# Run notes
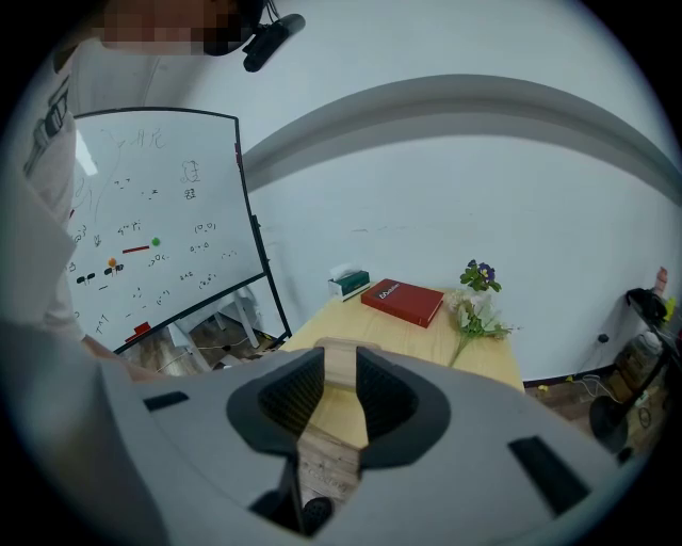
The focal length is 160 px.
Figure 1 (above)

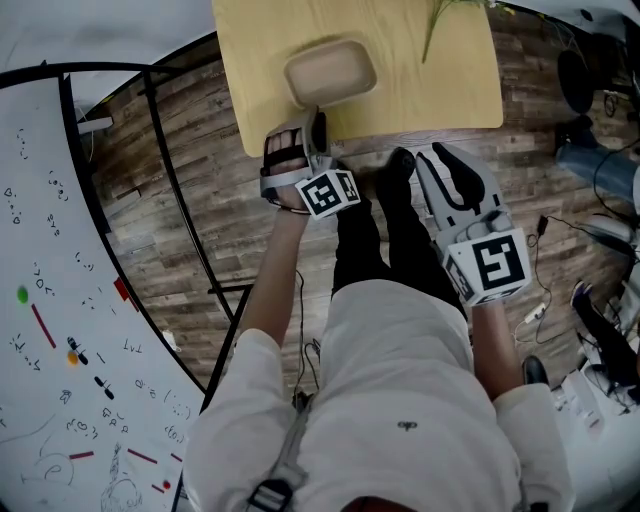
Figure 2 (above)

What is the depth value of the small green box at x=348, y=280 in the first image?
The distance from the camera to the small green box at x=348, y=280 in the first image comes out to 59.9 cm.
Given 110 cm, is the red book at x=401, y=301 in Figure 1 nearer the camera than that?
Yep
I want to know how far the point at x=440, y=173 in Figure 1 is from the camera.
The camera sees the point at x=440, y=173 in Figure 1 at a depth of 46.5 cm.
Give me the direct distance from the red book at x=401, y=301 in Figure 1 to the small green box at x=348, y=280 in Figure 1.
Straight-line distance, the red book at x=401, y=301 in Figure 1 to the small green box at x=348, y=280 in Figure 1: 20.4 cm.
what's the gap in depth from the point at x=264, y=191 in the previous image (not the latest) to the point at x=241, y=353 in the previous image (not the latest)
Measured from the camera, the point at x=241, y=353 in the previous image (not the latest) sits behind the point at x=264, y=191 in the previous image (not the latest) by 43.2 cm.
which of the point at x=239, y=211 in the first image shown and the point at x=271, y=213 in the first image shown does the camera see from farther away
Comparing the point at x=271, y=213 in the first image shown and the point at x=239, y=211 in the first image shown, the more distant object is the point at x=271, y=213 in the first image shown.
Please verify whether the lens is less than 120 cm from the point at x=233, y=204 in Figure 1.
Yep
